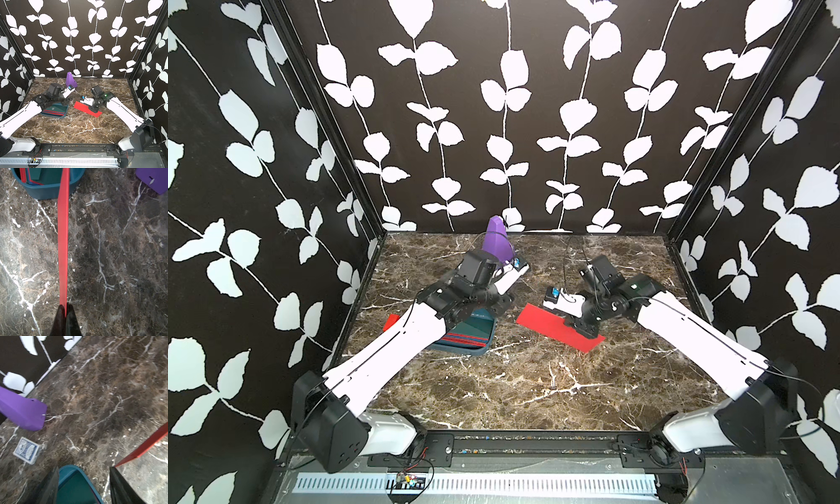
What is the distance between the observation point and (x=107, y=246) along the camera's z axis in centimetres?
29.9

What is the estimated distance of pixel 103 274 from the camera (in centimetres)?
29.1

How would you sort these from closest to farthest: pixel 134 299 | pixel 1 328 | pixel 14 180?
pixel 1 328
pixel 14 180
pixel 134 299

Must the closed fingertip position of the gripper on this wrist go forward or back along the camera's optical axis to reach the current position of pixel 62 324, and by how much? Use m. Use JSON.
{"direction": "back", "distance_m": 0.028}

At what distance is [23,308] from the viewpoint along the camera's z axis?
22.4 centimetres

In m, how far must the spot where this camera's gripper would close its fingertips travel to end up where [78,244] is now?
0.20

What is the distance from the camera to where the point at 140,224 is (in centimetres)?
33.1

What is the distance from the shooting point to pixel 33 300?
23.3 cm

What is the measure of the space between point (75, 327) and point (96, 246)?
0.24 metres

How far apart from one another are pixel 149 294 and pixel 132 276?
0.239 feet

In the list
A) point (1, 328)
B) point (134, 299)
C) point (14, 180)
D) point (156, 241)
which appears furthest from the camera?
point (156, 241)

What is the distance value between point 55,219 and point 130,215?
226 millimetres

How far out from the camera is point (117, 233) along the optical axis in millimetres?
309

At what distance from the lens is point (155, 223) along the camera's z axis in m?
0.34

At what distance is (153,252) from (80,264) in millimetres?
229

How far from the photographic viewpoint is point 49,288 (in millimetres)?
247

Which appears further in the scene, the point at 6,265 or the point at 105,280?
the point at 105,280

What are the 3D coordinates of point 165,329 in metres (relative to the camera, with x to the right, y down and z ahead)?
(0.237, 0.216, 0.334)

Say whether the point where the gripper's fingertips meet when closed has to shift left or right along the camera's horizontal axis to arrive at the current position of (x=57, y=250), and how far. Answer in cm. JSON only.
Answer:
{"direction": "left", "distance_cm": 5.7}

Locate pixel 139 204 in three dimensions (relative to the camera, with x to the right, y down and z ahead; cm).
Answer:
(16.4, -13.5, 33.4)

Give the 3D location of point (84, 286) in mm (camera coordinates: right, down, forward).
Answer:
(-1, 92, 274)

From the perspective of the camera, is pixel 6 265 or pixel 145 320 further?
pixel 145 320

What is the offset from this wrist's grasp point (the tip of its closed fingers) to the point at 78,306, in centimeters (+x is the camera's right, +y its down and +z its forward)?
(0.1, 9.1, 17.4)

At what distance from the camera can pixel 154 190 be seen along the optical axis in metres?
0.35

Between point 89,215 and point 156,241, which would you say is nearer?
point 89,215

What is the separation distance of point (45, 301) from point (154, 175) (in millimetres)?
446

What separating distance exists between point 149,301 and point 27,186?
17.01 inches
